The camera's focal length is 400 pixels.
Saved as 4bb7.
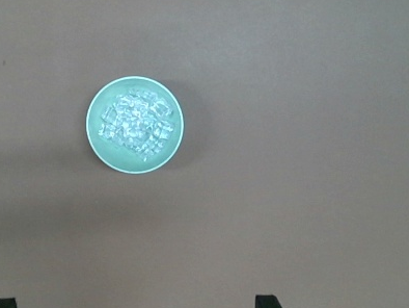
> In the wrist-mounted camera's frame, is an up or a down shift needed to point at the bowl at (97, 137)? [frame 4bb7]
up
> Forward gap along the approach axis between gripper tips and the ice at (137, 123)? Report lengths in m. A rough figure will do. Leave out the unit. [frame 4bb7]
0.43
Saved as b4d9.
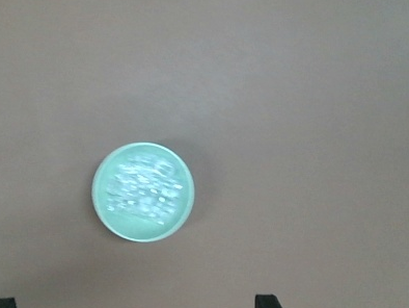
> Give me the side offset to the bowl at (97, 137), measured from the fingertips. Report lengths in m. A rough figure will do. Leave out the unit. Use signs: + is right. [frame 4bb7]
-0.08
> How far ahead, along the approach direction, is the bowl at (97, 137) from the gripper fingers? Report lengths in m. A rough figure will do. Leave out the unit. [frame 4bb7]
0.42
